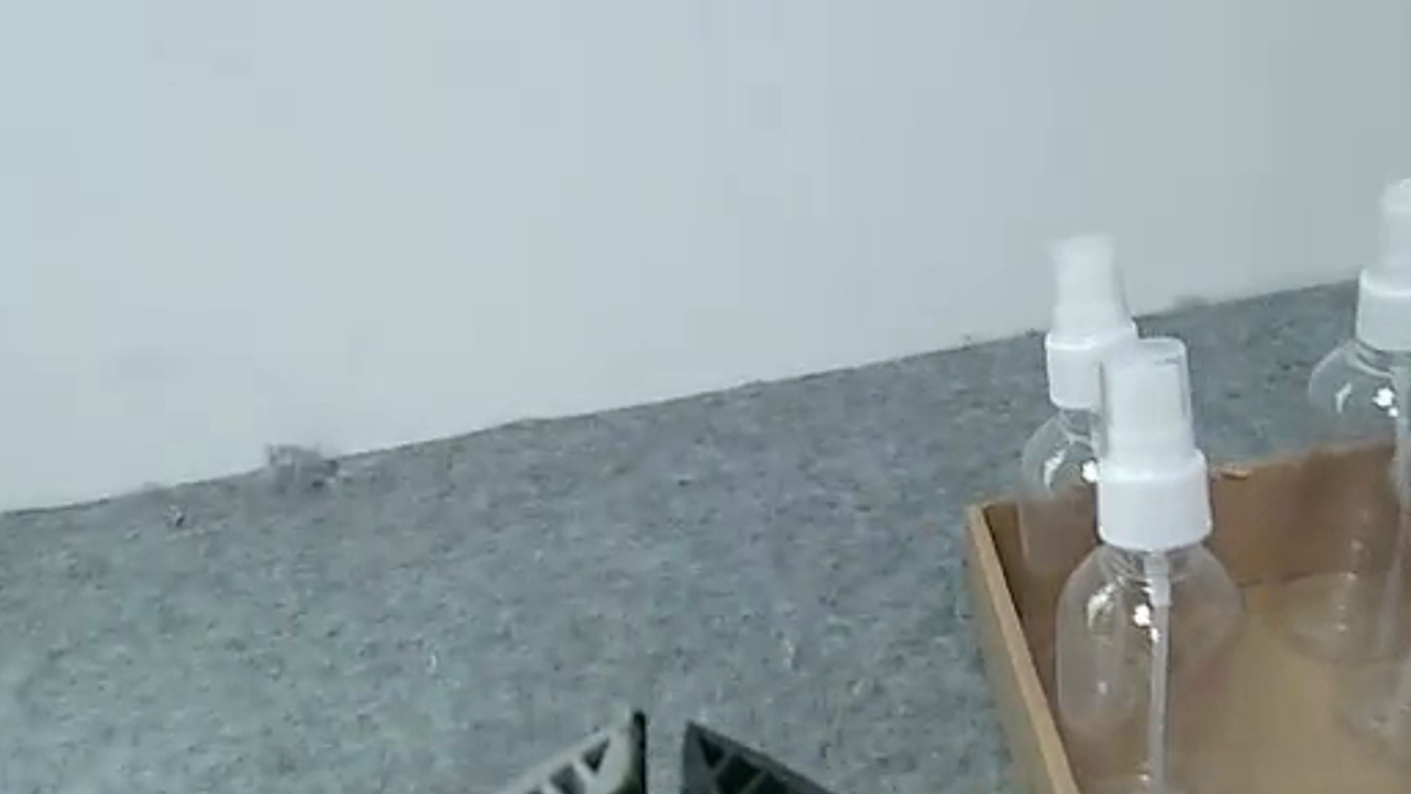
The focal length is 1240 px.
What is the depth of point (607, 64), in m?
0.523
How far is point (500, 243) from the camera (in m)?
0.565
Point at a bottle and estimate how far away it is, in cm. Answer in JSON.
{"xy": [1147, 607], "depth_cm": 28.9}
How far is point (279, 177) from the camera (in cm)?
54.0
